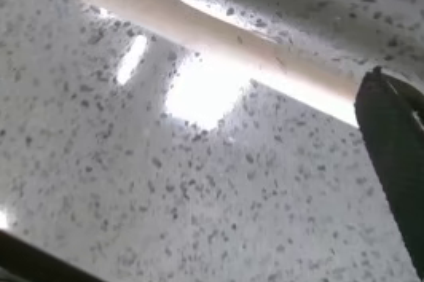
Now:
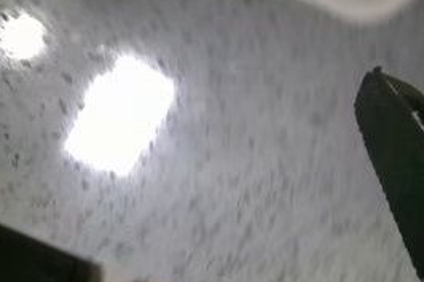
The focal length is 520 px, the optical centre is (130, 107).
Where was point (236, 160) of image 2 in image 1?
[319, 247]
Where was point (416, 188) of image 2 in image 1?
on the gripper
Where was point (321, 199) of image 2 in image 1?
out of view
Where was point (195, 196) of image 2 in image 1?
[274, 273]
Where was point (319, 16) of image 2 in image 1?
hidden
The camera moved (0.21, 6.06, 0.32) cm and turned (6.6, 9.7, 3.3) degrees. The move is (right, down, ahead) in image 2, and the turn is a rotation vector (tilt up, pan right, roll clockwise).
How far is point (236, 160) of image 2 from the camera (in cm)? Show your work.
In image 1: (319, 247)
Lens distortion: small
With the camera's turn undone = (319, 247) rotated by (-6.6, -9.7, -3.3) degrees = (238, 297)
Parallax in y = 297 - 160 = 137 px
Pixels from centre = 297 - 107 = 190 px
Depth = (focal length · move down - pixels from centre · move ahead) / parallax = (520 · 6.06 - 190 · 0.32) / 137 = (3151.2 - 60.8) / 137 = 3090.4 / 137 = 22.6 cm
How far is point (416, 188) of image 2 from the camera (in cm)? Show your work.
In image 1: it moves with the camera, so can't triangulate
Depth by eye ≈ 9.8 cm
